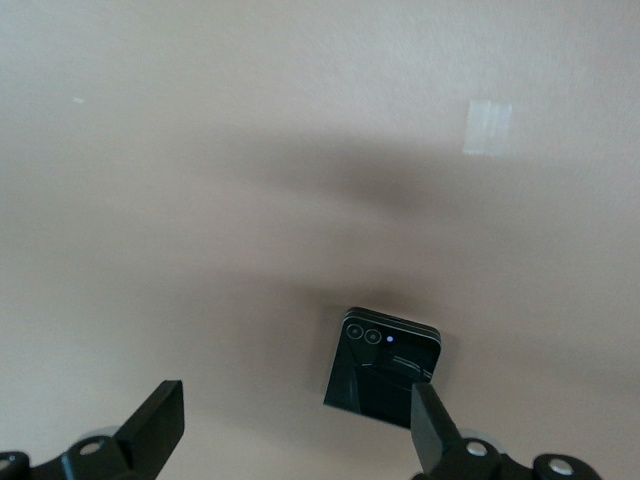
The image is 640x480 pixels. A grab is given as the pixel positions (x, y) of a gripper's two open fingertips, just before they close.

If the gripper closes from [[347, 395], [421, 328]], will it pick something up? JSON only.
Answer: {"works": false, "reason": "too_narrow"}

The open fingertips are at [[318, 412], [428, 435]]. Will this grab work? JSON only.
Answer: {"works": false, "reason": "misses"}

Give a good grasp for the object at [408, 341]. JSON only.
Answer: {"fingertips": [[321, 349], [434, 383]]}

